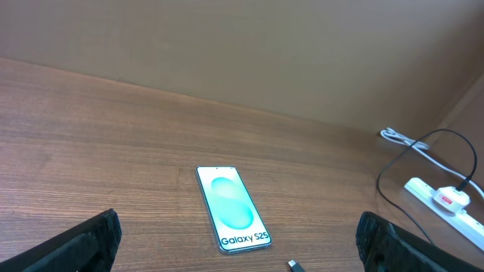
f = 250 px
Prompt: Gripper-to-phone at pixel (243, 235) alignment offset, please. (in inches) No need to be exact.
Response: 0 inches to the right / 7 inches down.

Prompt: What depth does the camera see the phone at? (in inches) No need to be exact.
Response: 12 inches.

